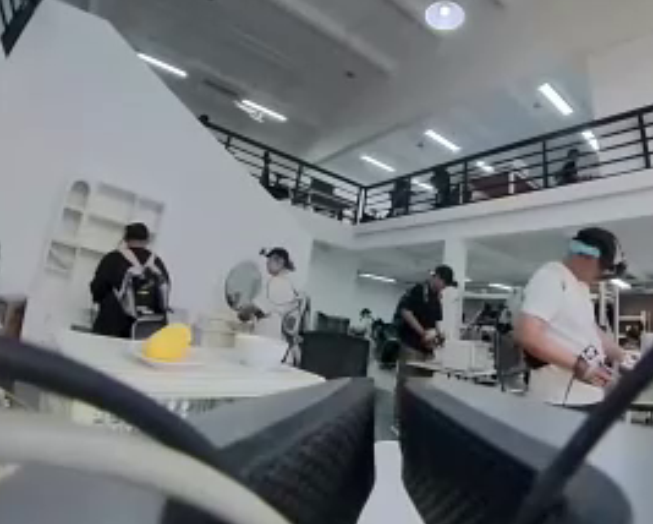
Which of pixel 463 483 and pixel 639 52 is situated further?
pixel 639 52

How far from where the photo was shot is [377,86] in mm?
6226

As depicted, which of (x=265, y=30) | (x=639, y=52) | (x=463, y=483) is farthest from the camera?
(x=265, y=30)

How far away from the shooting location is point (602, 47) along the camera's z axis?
3261 mm

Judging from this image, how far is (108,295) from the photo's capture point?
2.49 metres

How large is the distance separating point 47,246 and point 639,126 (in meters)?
5.99

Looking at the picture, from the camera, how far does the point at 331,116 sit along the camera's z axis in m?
6.95

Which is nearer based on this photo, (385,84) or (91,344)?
(91,344)

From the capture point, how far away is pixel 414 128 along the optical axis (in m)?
5.90

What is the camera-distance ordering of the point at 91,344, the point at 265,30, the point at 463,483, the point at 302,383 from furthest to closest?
1. the point at 265,30
2. the point at 302,383
3. the point at 91,344
4. the point at 463,483

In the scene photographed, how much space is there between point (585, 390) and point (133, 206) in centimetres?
391.2

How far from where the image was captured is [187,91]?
5720 mm

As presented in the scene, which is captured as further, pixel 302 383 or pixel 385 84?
pixel 385 84

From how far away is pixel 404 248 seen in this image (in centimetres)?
574.0

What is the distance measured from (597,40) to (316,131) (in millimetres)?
5243

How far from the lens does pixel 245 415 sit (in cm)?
8.2

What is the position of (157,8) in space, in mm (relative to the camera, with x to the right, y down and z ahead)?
(-2928, -3991, 4988)

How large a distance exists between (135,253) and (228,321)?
1.50 meters

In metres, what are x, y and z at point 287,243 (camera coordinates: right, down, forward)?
(-0.490, -0.222, 4.629)

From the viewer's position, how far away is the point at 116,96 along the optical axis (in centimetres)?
343.4

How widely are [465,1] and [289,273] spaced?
4.69 metres

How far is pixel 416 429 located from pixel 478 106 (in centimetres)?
588.8

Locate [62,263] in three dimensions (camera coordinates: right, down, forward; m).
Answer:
(-2.458, 0.089, 3.170)
